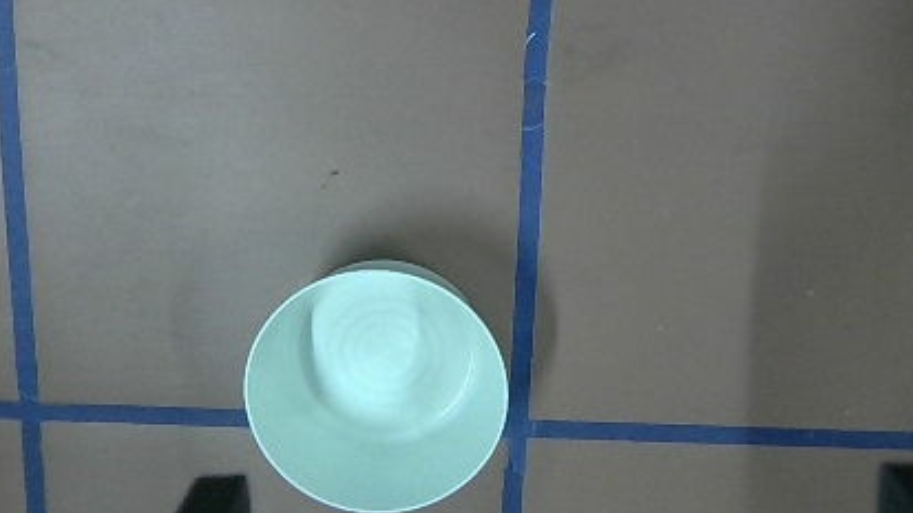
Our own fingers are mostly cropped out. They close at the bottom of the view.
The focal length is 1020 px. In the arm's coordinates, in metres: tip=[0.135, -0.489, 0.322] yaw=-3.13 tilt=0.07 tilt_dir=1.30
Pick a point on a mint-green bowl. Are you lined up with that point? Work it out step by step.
Mint-green bowl: at (376, 374)
Spot straight below the gripper: (523, 135)
Error right in the picture ≈ -0.073 m
Error up in the picture ≈ -0.121 m
Picture right, in the arm's axes = (cos(yaw), sin(yaw)) = (cos(-3.13), sin(-3.13)) = (-1.000, -0.012)
Picture up, in the arm's axes = (-sin(yaw), cos(yaw)) = (0.012, -1.000)
Move = error right × picture right + error up × picture up = -0.073 × (-1.000, -0.012) + (-0.121) × (0.012, -1.000) = (0.072, 0.122) m
Goal = tip + move = (0.135, -0.489) + (0.072, 0.122) = (0.207, -0.367) m
Distance to move = √(0.072² + 0.122²) = 0.142 m
Lined up (within 0.02 m)? 0.142 ≥ 0.02, so no
